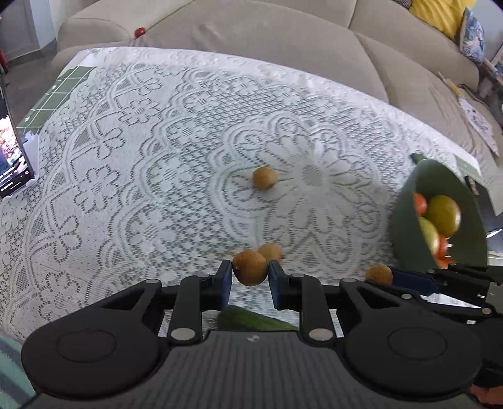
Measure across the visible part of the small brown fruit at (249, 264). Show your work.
True size ≈ 2.4 cm
Endpoints: (245, 250), (255, 285)
Apparent size = √((255 - 245)² + (285 - 250)²) = 36 px
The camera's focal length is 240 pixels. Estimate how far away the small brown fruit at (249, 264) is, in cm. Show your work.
Distance from the camera = focal length × true size / apparent size = 240 × 2.4 / 36 = 16.0 cm
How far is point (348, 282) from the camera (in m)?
0.10
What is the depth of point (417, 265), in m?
0.21
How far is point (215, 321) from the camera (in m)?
0.20
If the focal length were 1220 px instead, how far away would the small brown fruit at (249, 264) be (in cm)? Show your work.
Distance from the camera = focal length × true size / apparent size = 1220 × 2.4 / 36 = 81.3 cm
